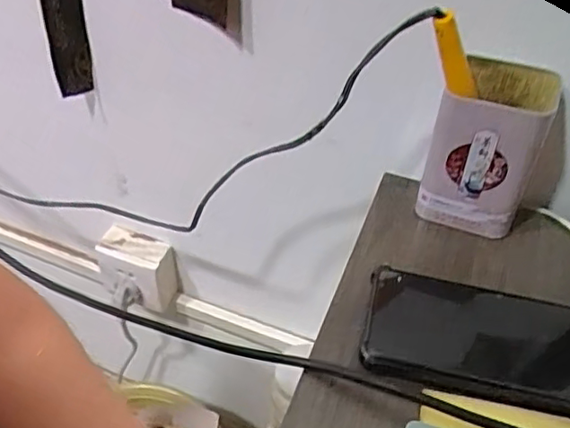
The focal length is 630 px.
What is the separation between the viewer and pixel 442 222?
1.571ft

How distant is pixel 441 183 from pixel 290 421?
0.662 ft

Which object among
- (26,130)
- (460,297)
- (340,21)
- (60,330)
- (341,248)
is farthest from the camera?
(26,130)

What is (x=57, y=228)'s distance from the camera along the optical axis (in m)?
0.818

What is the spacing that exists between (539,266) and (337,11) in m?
0.240

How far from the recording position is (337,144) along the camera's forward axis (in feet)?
1.801

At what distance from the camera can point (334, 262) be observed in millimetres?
655

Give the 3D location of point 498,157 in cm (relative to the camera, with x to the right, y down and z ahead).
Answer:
(14.5, -3.8, 42.5)

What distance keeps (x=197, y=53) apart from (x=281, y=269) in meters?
0.267

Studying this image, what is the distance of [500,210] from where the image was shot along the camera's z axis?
458 millimetres

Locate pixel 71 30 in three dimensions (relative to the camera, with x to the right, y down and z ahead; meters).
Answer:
(-0.198, -0.170, 0.579)

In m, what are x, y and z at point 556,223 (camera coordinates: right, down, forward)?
(0.213, 0.008, 0.491)

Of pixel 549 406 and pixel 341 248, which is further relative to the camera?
pixel 341 248

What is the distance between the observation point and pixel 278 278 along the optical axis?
722mm

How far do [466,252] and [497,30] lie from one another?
0.180m

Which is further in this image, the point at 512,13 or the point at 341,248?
the point at 341,248

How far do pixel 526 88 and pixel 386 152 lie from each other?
139 mm

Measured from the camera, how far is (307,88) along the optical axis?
0.588 metres

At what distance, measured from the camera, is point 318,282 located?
689 millimetres

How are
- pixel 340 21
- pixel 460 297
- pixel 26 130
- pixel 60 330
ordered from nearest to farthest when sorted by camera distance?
pixel 60 330 < pixel 340 21 < pixel 460 297 < pixel 26 130

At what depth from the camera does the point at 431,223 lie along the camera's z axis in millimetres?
481

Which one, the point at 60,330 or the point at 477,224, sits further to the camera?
the point at 477,224

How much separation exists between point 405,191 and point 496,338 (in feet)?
0.747
